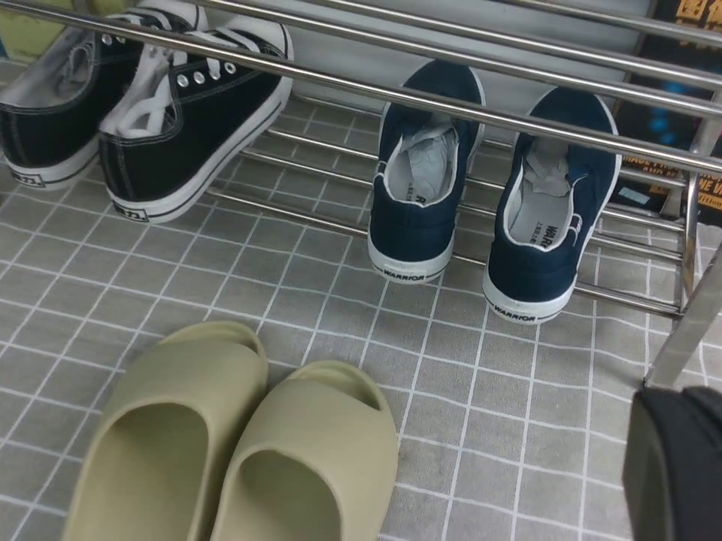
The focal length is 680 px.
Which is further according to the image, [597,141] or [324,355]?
[324,355]

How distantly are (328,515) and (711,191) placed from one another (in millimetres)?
492

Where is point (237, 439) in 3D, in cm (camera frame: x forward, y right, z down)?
(48.2, -8.7, 11.9)

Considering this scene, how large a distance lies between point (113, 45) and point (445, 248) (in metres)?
0.344

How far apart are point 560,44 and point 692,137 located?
20.1cm

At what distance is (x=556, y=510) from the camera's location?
1.653 feet

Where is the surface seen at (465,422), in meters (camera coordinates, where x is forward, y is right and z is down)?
(0.551, 0.085, 0.124)

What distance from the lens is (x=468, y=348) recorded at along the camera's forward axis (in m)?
0.598

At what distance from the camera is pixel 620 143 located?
439 mm

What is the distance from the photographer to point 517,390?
1.873ft

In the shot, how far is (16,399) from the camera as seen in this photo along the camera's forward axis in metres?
0.562

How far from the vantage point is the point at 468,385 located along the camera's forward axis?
1.883 feet

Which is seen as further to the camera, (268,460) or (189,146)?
(189,146)

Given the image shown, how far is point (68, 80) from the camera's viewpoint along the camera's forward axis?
602mm

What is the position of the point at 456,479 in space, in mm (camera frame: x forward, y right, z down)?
(521, 74, 161)

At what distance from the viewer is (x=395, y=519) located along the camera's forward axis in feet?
1.646

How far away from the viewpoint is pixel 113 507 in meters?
0.479

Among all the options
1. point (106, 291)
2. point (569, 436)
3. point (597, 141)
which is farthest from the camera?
point (106, 291)

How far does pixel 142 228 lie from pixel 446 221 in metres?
0.330

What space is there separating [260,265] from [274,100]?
16.1cm

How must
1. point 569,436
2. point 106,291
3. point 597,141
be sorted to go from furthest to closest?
point 106,291
point 569,436
point 597,141

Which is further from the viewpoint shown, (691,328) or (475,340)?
(475,340)

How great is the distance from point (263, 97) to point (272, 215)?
112 millimetres
